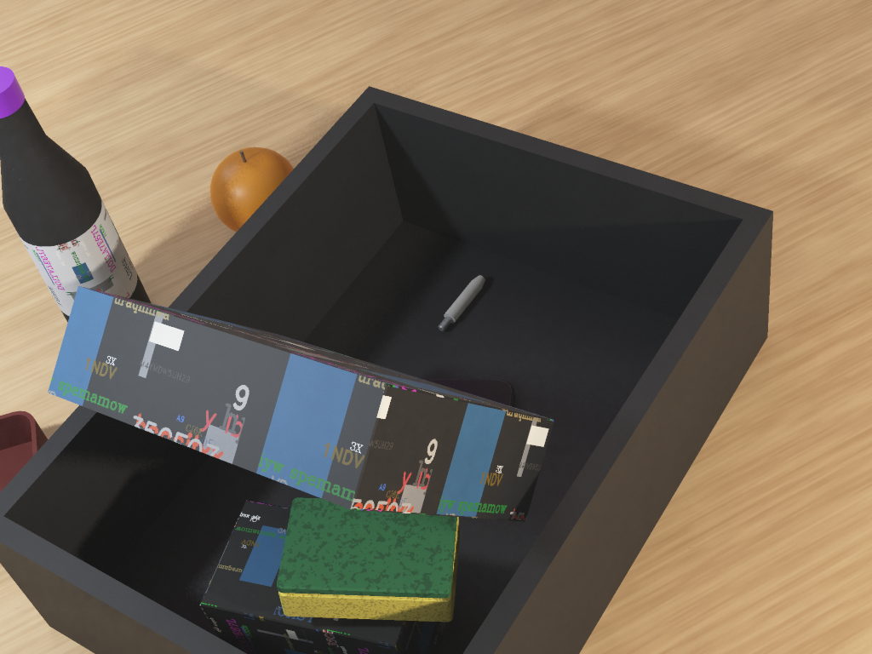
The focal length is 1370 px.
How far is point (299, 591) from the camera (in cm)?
71.0
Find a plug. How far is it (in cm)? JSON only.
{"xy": [462, 302], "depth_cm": 95.9}
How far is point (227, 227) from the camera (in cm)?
106.1
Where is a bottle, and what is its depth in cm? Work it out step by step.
Pixel: (58, 209)
Endpoints: (9, 218), (90, 177)
Apparent span = √((90 - 9)² + (218 - 177)²) = 91 px
Physical span ≈ 5.8 cm
Depth = focal length · physical span / apparent span = 1370 · 5.8 / 91 = 87.3 cm
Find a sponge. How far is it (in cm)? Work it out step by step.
Pixel: (368, 564)
Endpoints: (281, 555), (456, 570)
Apparent span = √((456 - 281)² + (570 - 555)²) = 176 px
Physical span ≈ 9.3 cm
Depth = focal length · physical span / apparent span = 1370 · 9.3 / 176 = 72.4 cm
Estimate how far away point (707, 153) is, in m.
1.032
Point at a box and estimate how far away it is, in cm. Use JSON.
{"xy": [301, 411], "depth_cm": 62.3}
